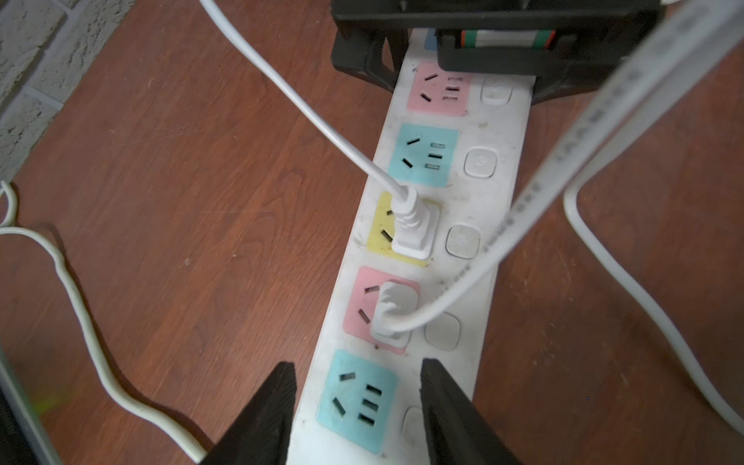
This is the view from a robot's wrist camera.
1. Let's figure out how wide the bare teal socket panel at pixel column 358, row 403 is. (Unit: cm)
3.3 centimetres
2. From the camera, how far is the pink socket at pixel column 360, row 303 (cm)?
13.2 centimetres
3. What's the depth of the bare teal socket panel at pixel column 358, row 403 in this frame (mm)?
121 millimetres
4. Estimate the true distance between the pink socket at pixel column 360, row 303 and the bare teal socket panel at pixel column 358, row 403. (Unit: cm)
4.2 centimetres
